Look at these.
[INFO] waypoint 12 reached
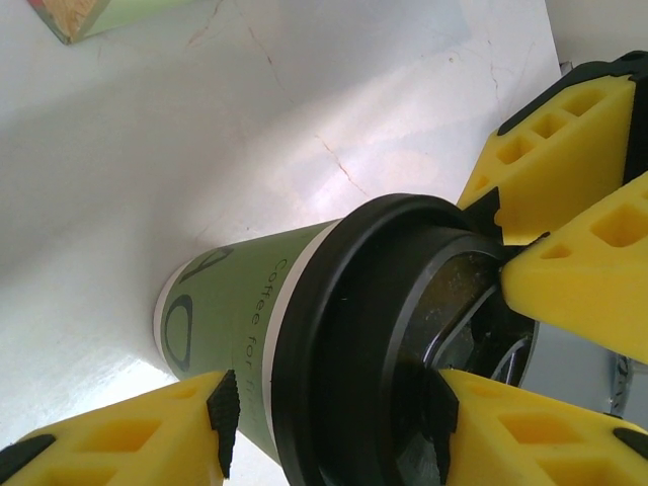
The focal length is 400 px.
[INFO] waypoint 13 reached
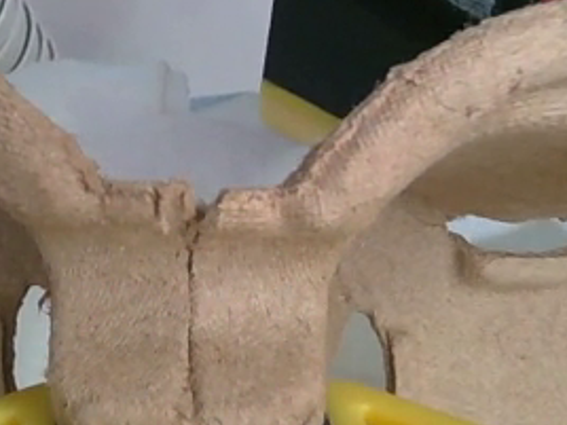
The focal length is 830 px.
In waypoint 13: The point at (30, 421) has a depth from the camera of 8.1 cm.
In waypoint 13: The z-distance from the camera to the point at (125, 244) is 7.4 cm.
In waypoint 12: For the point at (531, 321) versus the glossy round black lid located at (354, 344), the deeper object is the point at (531, 321).
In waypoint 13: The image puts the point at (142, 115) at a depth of 25.9 cm.
